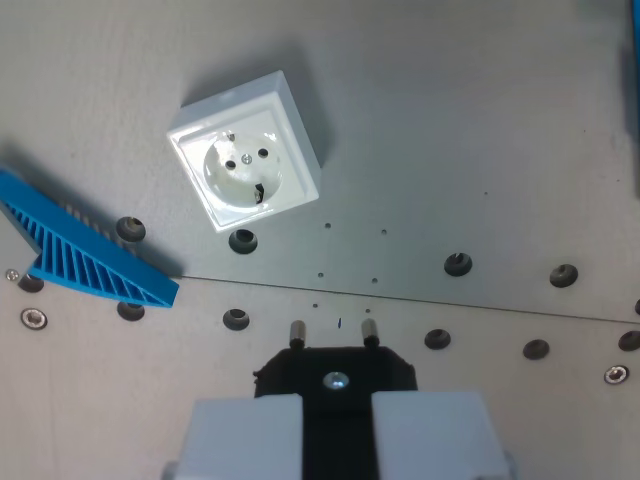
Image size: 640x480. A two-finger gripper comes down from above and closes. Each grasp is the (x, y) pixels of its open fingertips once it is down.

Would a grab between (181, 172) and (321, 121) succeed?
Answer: Yes

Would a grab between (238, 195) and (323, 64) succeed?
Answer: No

